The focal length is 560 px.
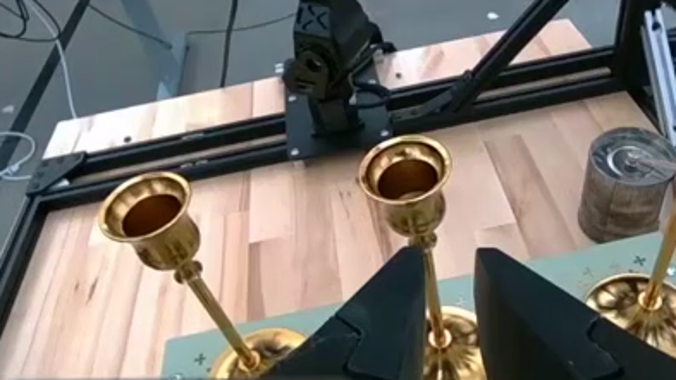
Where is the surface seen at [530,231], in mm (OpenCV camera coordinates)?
(195, 42, 545)

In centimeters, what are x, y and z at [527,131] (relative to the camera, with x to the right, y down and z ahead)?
(22.8, -7.0, 64.8)

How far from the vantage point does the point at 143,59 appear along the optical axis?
2.72m

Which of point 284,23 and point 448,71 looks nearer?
point 448,71

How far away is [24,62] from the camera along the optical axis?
2.94 m

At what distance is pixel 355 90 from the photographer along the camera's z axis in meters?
0.71

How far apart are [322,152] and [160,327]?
25.4 centimetres

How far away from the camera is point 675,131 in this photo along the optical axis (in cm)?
58.4

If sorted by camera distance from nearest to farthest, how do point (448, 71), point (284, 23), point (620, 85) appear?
point (620, 85) < point (448, 71) < point (284, 23)

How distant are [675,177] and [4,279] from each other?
67.0cm

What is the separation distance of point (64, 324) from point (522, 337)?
0.60m

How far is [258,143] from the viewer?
716 mm

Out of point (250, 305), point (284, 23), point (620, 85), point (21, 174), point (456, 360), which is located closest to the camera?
point (456, 360)

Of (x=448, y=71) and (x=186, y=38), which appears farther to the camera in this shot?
(x=186, y=38)

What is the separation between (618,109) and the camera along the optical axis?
2.105 feet

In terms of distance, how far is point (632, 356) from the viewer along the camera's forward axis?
0.199 ft

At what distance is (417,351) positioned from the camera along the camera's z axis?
7.9 centimetres

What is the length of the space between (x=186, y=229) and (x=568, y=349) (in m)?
0.17

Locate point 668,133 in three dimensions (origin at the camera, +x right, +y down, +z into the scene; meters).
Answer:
(0.372, -0.064, 0.586)

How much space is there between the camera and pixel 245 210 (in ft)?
2.12

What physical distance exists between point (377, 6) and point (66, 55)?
1.55 meters

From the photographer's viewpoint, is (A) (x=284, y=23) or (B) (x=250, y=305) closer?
(B) (x=250, y=305)

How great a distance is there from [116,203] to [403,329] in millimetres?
166
